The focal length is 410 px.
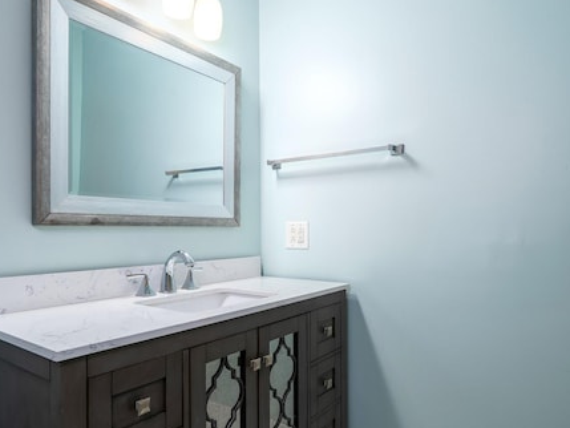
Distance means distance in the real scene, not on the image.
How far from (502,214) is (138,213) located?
120 centimetres

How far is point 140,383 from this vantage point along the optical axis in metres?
0.84

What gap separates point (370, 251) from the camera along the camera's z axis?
5.18 ft

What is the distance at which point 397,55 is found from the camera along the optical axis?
1.55 m

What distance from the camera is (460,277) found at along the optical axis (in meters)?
1.39

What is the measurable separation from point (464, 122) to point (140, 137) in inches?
43.7

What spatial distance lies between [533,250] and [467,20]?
798mm

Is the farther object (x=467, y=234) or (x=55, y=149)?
(x=467, y=234)

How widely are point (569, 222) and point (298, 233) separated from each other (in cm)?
96

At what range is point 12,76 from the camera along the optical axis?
111 centimetres

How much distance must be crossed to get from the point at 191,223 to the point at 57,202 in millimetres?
498

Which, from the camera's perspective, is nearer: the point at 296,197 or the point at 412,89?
the point at 412,89

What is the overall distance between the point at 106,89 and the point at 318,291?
0.96m

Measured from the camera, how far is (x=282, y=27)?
6.14 feet

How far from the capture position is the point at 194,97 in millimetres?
1616

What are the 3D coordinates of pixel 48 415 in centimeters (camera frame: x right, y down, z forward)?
(-45, 38, 75)

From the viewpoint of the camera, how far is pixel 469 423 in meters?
1.36

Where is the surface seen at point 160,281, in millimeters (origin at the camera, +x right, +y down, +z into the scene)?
(-444, 240, 1430)

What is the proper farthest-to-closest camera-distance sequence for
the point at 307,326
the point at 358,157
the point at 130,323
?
the point at 358,157
the point at 307,326
the point at 130,323

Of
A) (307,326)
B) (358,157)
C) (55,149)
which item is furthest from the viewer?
(358,157)

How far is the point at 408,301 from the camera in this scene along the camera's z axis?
1491 mm

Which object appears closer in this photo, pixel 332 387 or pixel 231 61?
pixel 332 387

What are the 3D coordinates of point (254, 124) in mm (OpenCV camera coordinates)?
(-142, -412, 1901)
